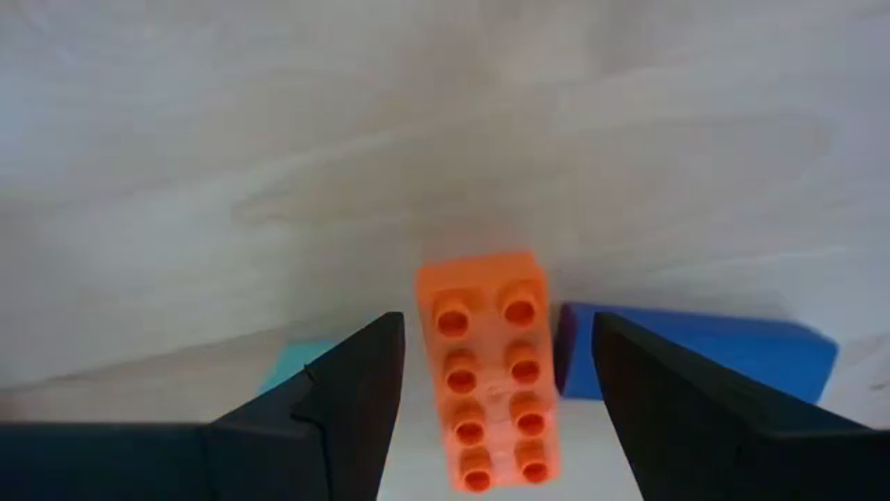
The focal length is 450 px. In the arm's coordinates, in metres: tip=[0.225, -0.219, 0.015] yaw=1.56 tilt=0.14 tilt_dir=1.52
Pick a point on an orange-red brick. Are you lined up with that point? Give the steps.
Orange-red brick: at (490, 365)
Going straight down, the gripper lands at: (480, 308)
Offset right in the image: about 0.003 m
Offset up in the image: about -0.017 m
Image right, in the arm's axes = (cos(yaw), sin(yaw)) = (cos(1.56), sin(1.56)) = (0.011, 1.000)
Image up, in the arm's axes = (-sin(yaw), cos(yaw)) = (-1.000, 0.011)
Move = offset right * image right + offset up * image up = 0.003 * (0.011, 1.000) + (-0.017) * (-1.000, 0.011) = (0.017, 0.003) m
Goal = tip + move = (0.225, -0.219) + (0.017, 0.003) = (0.242, -0.216) m
Length of the move = sqrt(0.017^2 + 0.003^2) = 0.017 m
Lined up (within 0.02 m)? 0.017 < 0.02, so yes
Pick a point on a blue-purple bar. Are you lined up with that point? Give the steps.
Blue-purple bar: at (759, 354)
Going straight down, the gripper lands at: (480, 308)
Offset right in the image: about 0.104 m
Offset up in the image: about -0.032 m
Image right, in the arm's axes = (cos(yaw), sin(yaw)) = (cos(1.56), sin(1.56)) = (0.011, 1.000)
Image up, in the arm's axes = (-sin(yaw), cos(yaw)) = (-1.000, 0.011)
Move = offset right * image right + offset up * image up = 0.104 * (0.011, 1.000) + (-0.032) * (-1.000, 0.011) = (0.033, 0.104) m
Goal = tip + move = (0.225, -0.219) + (0.033, 0.104) = (0.258, -0.115) m
Length of the move = sqrt(0.033^2 + 0.104^2) = 0.109 m
Lined up (within 0.02 m)? 0.109 >= 0.02, so no
